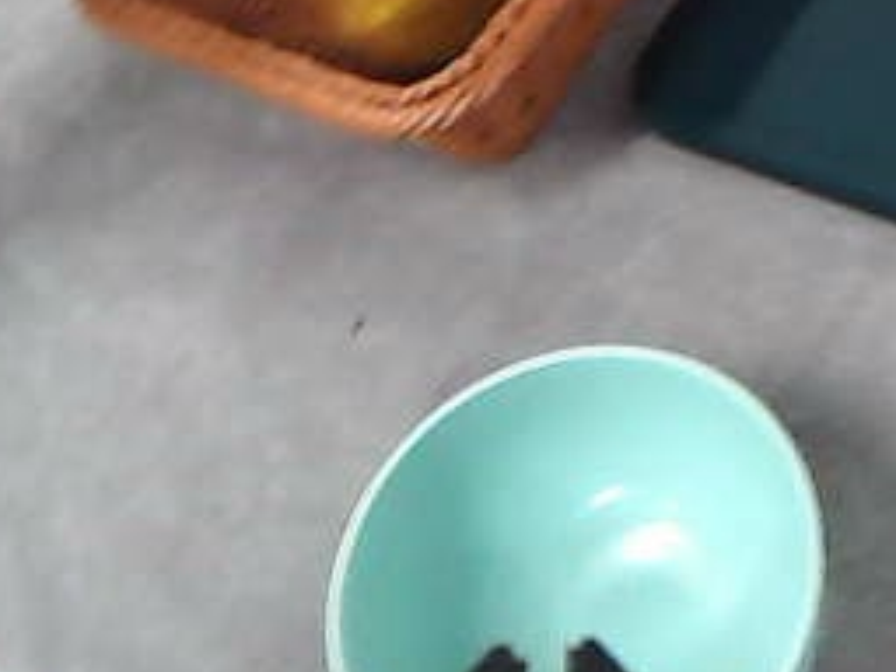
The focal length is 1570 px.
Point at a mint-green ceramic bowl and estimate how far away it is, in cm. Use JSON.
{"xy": [607, 495], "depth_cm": 40.9}
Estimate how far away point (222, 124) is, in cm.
56.9
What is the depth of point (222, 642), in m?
0.453
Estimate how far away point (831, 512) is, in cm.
40.7
